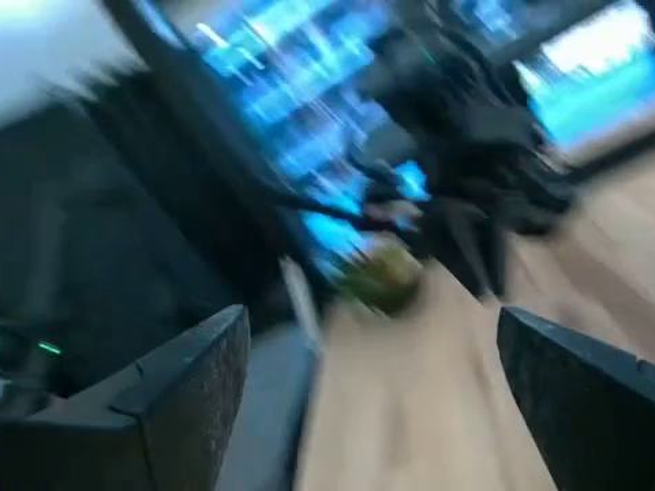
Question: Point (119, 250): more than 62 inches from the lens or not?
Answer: no

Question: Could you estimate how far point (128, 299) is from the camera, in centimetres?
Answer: 80.4 centimetres

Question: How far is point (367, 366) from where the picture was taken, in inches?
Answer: 23.1 inches

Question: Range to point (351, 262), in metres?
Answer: 0.627 metres

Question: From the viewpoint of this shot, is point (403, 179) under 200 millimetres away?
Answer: no

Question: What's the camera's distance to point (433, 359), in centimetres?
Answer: 52.7 centimetres

